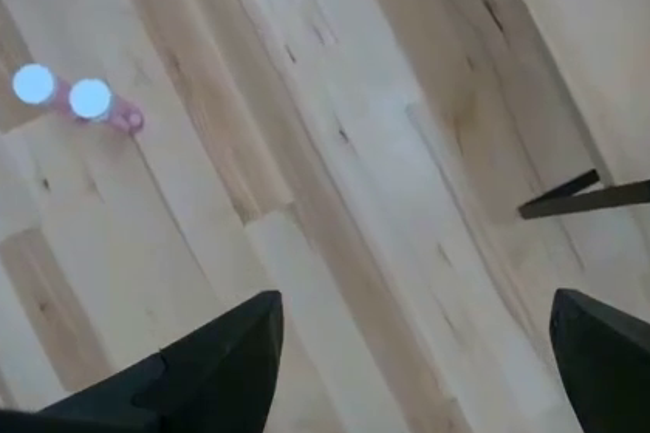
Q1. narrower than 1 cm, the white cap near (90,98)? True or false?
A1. False

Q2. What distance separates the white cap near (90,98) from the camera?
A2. Roughly 0.328 m

